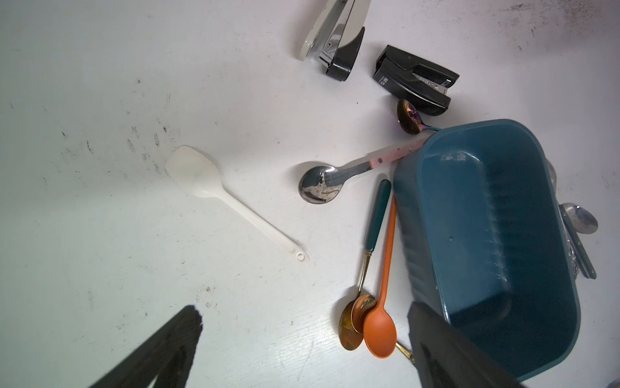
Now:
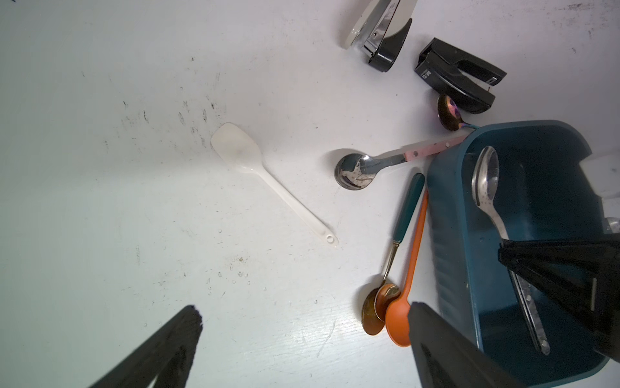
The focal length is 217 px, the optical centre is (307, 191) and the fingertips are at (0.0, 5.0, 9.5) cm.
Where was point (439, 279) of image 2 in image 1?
[413, 284]
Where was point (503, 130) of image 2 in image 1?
[461, 131]
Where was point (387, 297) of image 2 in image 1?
[364, 308]
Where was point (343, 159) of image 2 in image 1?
[306, 174]
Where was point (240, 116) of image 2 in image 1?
[196, 138]
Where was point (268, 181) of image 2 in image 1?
[231, 203]
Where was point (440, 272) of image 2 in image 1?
[413, 276]
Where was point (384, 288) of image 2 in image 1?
[360, 299]
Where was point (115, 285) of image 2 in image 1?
[66, 337]
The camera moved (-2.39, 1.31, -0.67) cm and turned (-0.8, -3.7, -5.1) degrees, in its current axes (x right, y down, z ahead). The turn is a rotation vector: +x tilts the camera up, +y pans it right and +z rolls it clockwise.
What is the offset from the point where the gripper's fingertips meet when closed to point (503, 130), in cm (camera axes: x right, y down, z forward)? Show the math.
In image 1: (461, 131)
Lens distortion: small, but non-square pixels can throw off triangulation
Depth ≈ 22.0 cm
Right of the camera ≈ 20.0 cm
Down from the camera ≈ -5.8 cm
From the fingertips = (right, down, depth) − fingertips = (20.0, -5.8, 22.0) − (0.0, 5.0, 9.5) = (20.0, -10.8, 12.5) cm
Between the fingers? no
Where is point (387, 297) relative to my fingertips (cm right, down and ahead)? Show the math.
In image 1: (364, 308)
Lens distortion: small
With the camera's turn undone = (364, 308) rotated by (0.8, 3.7, 5.1) degrees = (368, 311)
Shift in x = 368 − 387 = -19 px
Pixels from centre = 368 − 307 = 61 px
Depth = (focal length × move right − pixels from centre × move ahead) / shift = (217 × (-2.39) − 61 × (-0.67)) / (-19) = (-518.63 − (-40.87)) / (-19) = -477.76 / (-19) = 25.1 cm
Right of the camera ≈ 9.3 cm
Down from the camera ≈ 11.5 cm
From the fingertips = (right, down, depth) − fingertips = (9.3, 11.5, 25.1) − (0.0, 5.0, 9.5) = (9.3, 6.5, 15.6) cm
Between the fingers? no
